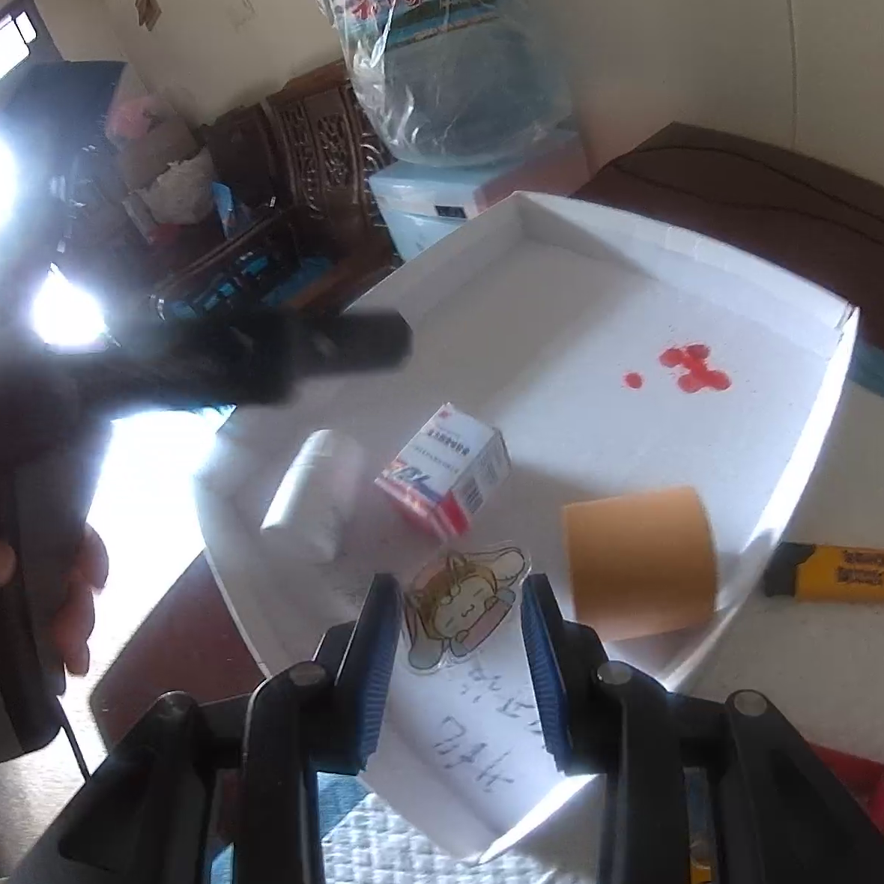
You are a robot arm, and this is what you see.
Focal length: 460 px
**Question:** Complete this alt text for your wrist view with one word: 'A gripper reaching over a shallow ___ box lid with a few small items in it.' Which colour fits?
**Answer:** White

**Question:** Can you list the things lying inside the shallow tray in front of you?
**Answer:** Bottle, small carton, cartoon animal cutout, tan roll

**Question:** Please check if the small red-white-blue medicine box located at (x=446, y=476)'s width goes beyond 9 cm.
**Answer:** No.

**Question:** quick check: the small red-white-blue medicine box located at (x=446, y=476) or the orange roll located at (x=640, y=562) closer to cam? Use a full sentence.
**Answer:** Weighing the small red-white-blue medicine box located at (x=446, y=476) against the orange roll located at (x=640, y=562) for camera distance, the nearer is the orange roll.

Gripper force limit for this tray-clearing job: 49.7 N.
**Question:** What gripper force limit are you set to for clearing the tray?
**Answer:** 49.7 N

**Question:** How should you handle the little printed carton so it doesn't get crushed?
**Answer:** Grip its sides gently

